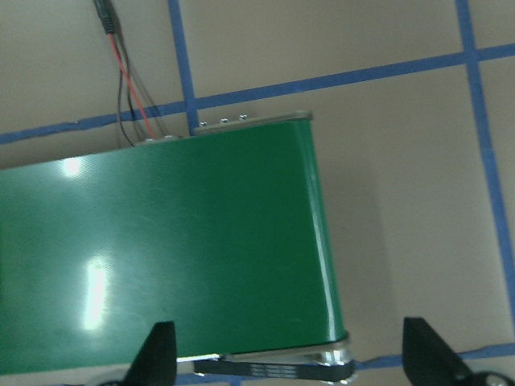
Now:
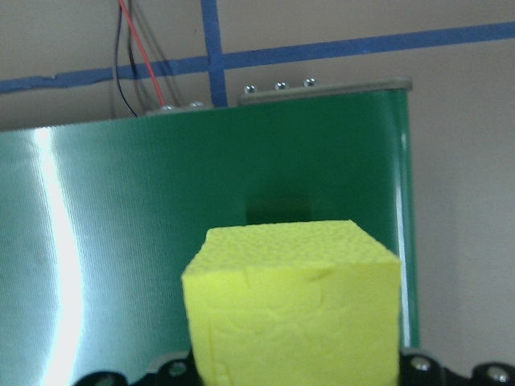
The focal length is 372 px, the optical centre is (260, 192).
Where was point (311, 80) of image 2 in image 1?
[259, 114]
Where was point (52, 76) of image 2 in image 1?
[76, 122]
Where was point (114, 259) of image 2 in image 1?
[115, 246]
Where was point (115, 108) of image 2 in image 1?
[121, 143]
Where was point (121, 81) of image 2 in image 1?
[124, 123]
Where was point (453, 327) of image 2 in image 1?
[383, 300]
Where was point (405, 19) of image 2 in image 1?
[327, 65]
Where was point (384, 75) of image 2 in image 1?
[314, 106]
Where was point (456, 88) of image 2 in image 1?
[370, 113]
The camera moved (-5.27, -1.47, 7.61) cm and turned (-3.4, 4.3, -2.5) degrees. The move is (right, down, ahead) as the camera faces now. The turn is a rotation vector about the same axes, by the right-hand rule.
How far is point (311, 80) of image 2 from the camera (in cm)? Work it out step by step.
Same point in image 1: (259, 114)
Lens distortion: small
Without the rotation = (259, 114) rotated by (3.4, -4.3, 2.5) degrees = (235, 90)
Shift in x = 235 − 311 = -76 px
Pixels from centre = 235 − 260 = -25 px
Depth = (focal length × move right − pixels from centre × move ahead) / shift = (372 × (-5.27) − (-25) × 7.61) / (-76) = (-1960.44 − (-190.25)) / (-76) = -1770.19 / (-76) = 23.3 cm
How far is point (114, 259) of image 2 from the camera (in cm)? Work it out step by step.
Same point in image 1: (115, 246)
Lens distortion: small
Without the rotation = (115, 246) rotated by (3.4, -4.3, 2.5) degrees = (81, 218)
Shift in y = 218 − 259 = -41 px
Pixels from centre = 218 − 192 = 26 px
Depth = (focal length × move down − pixels from centre × move ahead) / shift = (372 × (-1.47) − 26 × 7.61) / (-41) = (-546.84 − 197.86) / (-41) = -744.7 / (-41) = 18.2 cm
